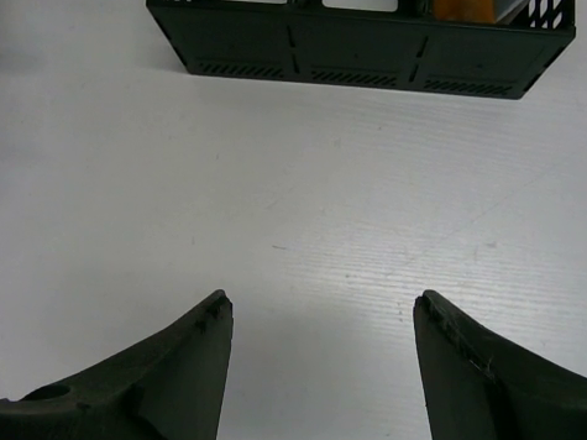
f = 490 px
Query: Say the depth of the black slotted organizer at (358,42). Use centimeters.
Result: roughly 30.0 cm
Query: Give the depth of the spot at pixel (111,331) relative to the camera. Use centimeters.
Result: roughly 34.5 cm
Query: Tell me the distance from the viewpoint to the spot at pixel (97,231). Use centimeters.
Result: roughly 35.8 cm
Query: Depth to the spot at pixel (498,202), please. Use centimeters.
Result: roughly 33.8 cm
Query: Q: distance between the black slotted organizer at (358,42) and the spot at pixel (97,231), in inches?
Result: roughly 8.8 in
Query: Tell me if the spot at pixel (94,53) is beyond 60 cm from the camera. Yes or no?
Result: no
